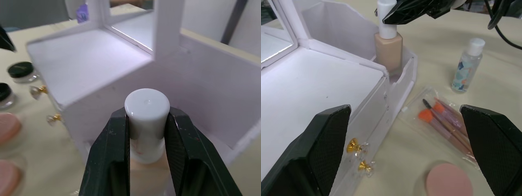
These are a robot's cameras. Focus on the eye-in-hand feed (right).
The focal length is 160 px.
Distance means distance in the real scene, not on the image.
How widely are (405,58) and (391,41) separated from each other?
0.062m

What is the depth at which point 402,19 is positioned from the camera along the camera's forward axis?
0.660 ft

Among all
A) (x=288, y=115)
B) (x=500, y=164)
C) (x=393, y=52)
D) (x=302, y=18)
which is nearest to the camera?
(x=500, y=164)

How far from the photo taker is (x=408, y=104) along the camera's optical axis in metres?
0.287

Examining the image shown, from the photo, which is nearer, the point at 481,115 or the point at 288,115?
the point at 481,115

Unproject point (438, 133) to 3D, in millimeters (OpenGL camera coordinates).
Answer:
(72, -56, -248)

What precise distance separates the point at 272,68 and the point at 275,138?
0.095 metres

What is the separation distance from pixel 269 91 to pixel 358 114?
0.091 meters

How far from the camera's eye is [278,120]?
5.02 inches

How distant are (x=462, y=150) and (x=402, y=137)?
0.087 meters

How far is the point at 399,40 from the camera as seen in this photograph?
9.00 inches

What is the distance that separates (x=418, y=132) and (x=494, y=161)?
0.601 feet

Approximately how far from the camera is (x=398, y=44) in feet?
0.763

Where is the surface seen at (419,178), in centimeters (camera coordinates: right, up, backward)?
(3.6, -10.3, -20.4)

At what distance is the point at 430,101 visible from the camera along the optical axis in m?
0.291

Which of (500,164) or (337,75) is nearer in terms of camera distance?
(500,164)

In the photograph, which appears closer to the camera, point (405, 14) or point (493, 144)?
point (493, 144)

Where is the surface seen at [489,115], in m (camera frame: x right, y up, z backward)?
(0.044, -0.008, -0.073)

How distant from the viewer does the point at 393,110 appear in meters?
0.253

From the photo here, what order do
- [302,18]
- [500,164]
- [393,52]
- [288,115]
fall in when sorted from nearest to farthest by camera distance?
[500,164] → [288,115] → [302,18] → [393,52]

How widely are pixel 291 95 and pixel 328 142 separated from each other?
10.3 centimetres

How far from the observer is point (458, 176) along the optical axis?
0.200 m

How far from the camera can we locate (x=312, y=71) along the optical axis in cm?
16.8
